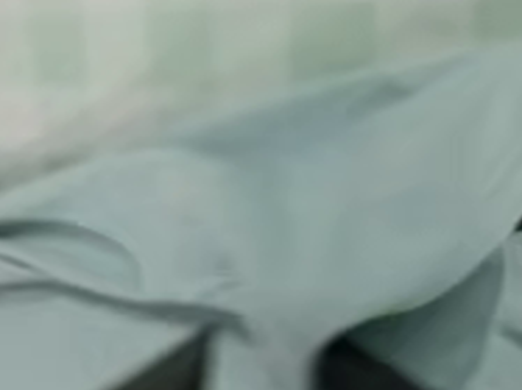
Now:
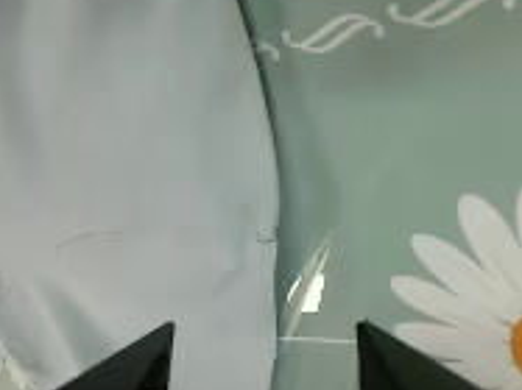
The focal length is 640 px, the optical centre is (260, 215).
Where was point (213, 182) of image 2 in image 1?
out of view
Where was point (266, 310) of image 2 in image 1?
out of view
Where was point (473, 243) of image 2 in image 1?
out of view
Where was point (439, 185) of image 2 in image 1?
out of view
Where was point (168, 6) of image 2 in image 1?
out of view
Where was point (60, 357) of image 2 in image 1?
out of view
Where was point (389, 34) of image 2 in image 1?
out of view
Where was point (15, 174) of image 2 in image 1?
out of view
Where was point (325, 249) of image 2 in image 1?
out of view
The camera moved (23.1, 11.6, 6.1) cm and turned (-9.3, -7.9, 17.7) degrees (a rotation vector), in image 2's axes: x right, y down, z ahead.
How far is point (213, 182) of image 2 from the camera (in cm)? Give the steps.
Same point in image 1: out of view, so can't triangulate
Depth ≈ 25.6 cm
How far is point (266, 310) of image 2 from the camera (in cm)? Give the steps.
Same point in image 1: out of view, so can't triangulate
Depth ≈ 27.7 cm
